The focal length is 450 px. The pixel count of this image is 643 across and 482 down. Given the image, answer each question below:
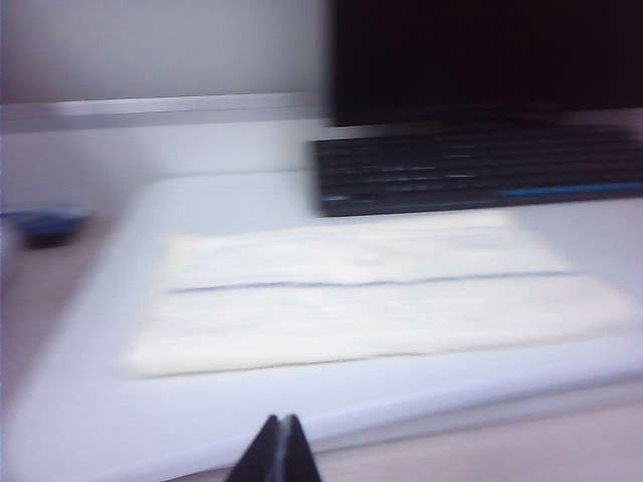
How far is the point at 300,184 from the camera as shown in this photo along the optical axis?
58.6 cm

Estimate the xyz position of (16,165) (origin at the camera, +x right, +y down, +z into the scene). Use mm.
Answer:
(-407, -100, 594)

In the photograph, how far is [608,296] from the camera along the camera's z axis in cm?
34.7

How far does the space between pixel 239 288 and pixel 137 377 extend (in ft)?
0.35

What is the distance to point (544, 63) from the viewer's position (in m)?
0.55

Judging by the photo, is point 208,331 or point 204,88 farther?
point 204,88

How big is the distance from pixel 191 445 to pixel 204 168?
0.45 meters

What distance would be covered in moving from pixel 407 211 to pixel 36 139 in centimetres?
47.5

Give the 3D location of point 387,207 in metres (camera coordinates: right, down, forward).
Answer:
(0.062, -0.038, 0.492)

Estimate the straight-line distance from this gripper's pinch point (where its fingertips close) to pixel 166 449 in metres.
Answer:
0.18

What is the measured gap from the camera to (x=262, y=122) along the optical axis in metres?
0.61

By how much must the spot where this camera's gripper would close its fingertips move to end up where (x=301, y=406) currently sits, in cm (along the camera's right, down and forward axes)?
(-0.7, 5.6, 16.7)

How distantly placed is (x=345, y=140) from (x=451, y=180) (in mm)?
149

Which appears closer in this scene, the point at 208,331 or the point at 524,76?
the point at 208,331

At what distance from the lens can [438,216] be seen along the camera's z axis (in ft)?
1.61

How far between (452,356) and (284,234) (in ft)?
0.72

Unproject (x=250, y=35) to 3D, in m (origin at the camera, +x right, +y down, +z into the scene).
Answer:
(-0.099, -0.259, 0.573)

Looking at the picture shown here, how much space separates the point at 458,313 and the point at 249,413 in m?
0.17

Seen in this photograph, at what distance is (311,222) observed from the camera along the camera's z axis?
1.578 ft

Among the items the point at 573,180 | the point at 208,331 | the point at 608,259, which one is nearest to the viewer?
the point at 208,331

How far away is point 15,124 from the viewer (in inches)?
22.51

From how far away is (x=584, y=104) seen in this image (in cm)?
57.8

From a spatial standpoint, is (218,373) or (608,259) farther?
(608,259)

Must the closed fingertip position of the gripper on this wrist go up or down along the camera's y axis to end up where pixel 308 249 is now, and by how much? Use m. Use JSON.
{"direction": "up", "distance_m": 0.031}

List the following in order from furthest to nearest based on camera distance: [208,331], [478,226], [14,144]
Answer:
[14,144], [478,226], [208,331]

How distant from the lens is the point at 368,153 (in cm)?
56.4

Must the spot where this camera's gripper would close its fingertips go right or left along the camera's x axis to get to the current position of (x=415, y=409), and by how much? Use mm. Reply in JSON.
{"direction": "right", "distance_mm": 59}
